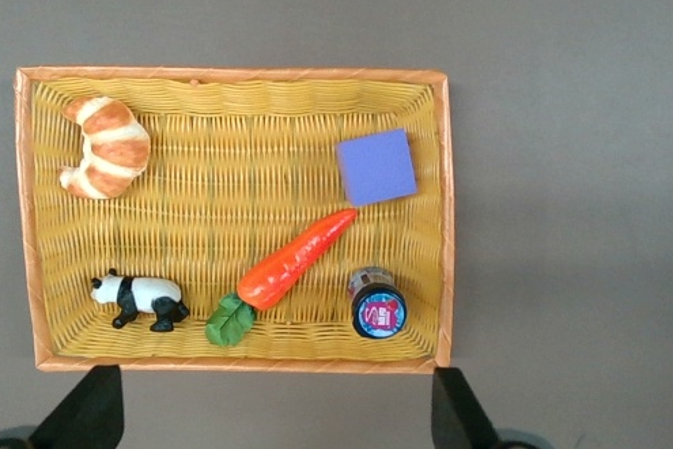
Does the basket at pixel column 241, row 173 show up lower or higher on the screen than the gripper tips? higher
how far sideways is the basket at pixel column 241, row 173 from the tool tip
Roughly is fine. left by 0.06 m
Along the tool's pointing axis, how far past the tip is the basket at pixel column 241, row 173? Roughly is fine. 0.38 m
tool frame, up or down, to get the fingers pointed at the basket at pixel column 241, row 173 up
